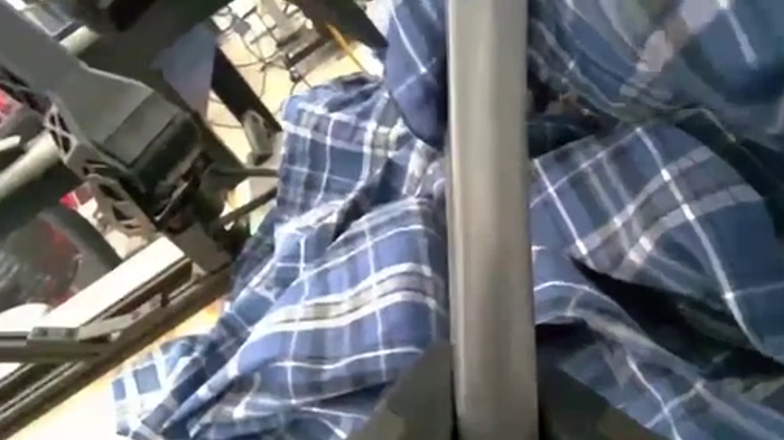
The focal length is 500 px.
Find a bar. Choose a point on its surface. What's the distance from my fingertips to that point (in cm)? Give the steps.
Where the fingertips would meet: pixel (482, 364), depth ≈ 10.9 cm
Bar: pixel (490, 106), depth ≈ 7.4 cm
Ahead = object depth − fingertip depth = 7.4 − 10.9 = -3.5 cm
Right of the fingertips ≈ -0.2 cm
Down from the fingertips ≈ -4.4 cm
Total distance = √(ahead² + right² + down²) = √((-3.5)² + (-0.2)² + (-4.4)²) = 5.6 cm
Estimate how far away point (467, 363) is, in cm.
7.4
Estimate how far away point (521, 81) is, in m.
0.075
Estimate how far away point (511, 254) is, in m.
0.073
